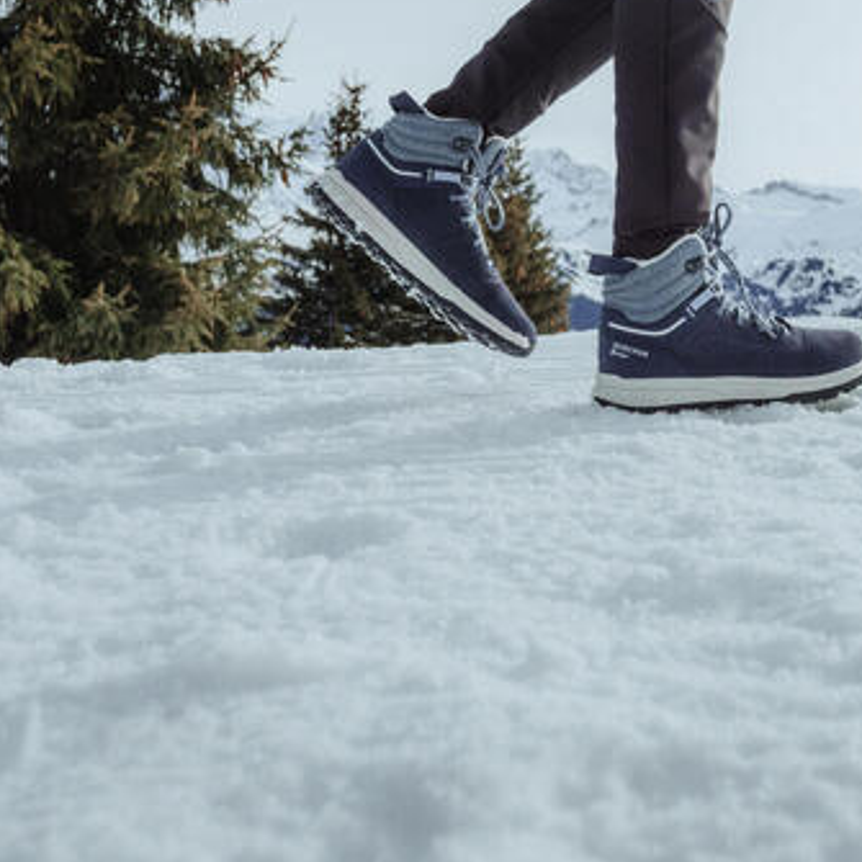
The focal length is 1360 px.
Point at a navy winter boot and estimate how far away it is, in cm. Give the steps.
Pixel: (431, 217)
Edges: (379, 127), (510, 353)
Span in pixels = √((510 - 379)² + (353 - 127)²) = 261 px
Physical span ≈ 29.7 cm
Distance from the camera = focal length × physical span / span in pixels = 1360 × 29.7 / 261 = 154.8 cm
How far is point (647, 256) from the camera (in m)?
1.41
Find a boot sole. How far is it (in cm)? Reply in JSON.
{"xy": [724, 392], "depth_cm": 138.9}
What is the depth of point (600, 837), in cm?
63.9
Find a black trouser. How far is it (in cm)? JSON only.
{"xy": [639, 21], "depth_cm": 138.1}
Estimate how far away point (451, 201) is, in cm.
153.8
